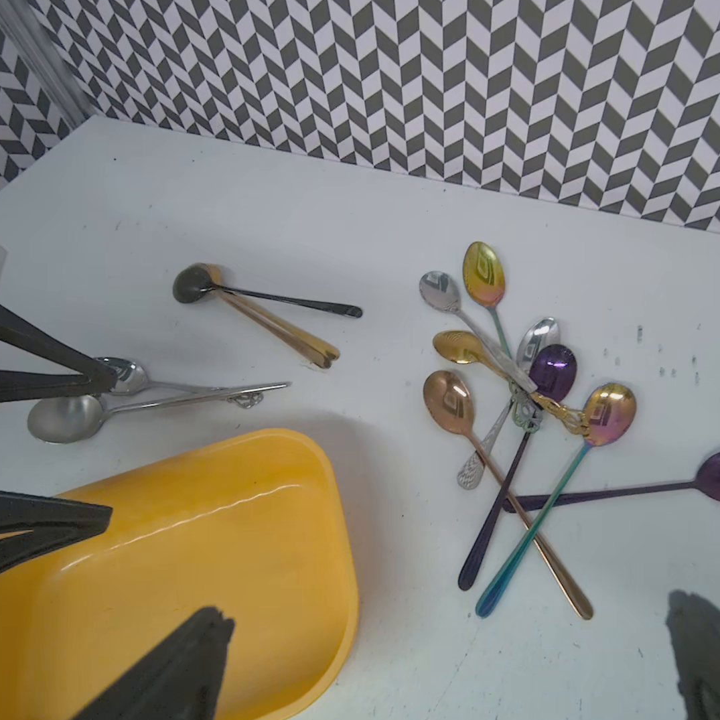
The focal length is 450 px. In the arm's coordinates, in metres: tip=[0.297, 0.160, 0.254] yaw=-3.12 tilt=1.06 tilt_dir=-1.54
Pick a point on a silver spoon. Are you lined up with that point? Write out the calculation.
Silver spoon: at (63, 420)
Where the gripper would land if lowered vertically: (428, 665)
Offset right in the image ~ -0.318 m
Offset up in the image ~ 0.165 m
Image right, in the arm's axes = (cos(yaw), sin(yaw)) = (cos(-3.12), sin(-3.12)) = (-1.000, -0.022)
Image up, in the arm's axes = (-sin(yaw), cos(yaw)) = (0.022, -1.000)
Move = offset right * image right + offset up * image up = -0.318 * (-1.000, -0.022) + 0.165 * (0.022, -1.000) = (0.322, -0.158) m
New position = tip + move = (0.297, 0.160) + (0.322, -0.158) = (0.619, 0.002) m
Length of the move = sqrt(0.322**2 + (-0.158)**2) = 0.359 m
Lined up (within 0.02 m)? 0.359 >= 0.02, so no
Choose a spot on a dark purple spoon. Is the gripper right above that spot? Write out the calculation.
Dark purple spoon: at (555, 362)
Where the gripper would land if lowered vertically: (428, 665)
Offset right in the image ~ 0.116 m
Offset up in the image ~ 0.215 m
Image right, in the arm's axes = (cos(yaw), sin(yaw)) = (cos(-3.12), sin(-3.12)) = (-1.000, -0.022)
Image up, in the arm's axes = (-sin(yaw), cos(yaw)) = (0.022, -1.000)
Move = offset right * image right + offset up * image up = 0.116 * (-1.000, -0.022) + 0.215 * (0.022, -1.000) = (-0.111, -0.218) m
New position = tip + move = (0.297, 0.160) + (-0.111, -0.218) = (0.186, -0.058) m
Length of the move = sqrt((-0.111)**2 + (-0.218)**2) = 0.245 m
Lined up (within 0.02 m)? 0.245 >= 0.02, so no
